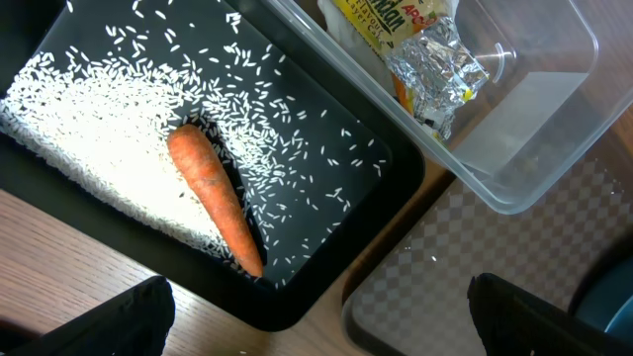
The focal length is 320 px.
<question>What is the Euclidean distance between the point at [478, 22] and the point at [601, 200]?
A: 0.23 m B: 0.46 m</question>
<answer>A</answer>
<question>If I'm looking through this camera, how far away is the point at [41, 197]?
A: 0.42 m B: 0.11 m C: 0.83 m D: 0.21 m</question>
<answer>D</answer>
<question>Who's farther from the camera here, the point at [48, 266] or the point at [162, 36]?
A: the point at [48, 266] B: the point at [162, 36]</question>
<answer>A</answer>
<question>camera to the point at [209, 270] distance pls
A: 0.05 m B: 0.16 m C: 0.09 m D: 0.27 m</question>
<answer>D</answer>
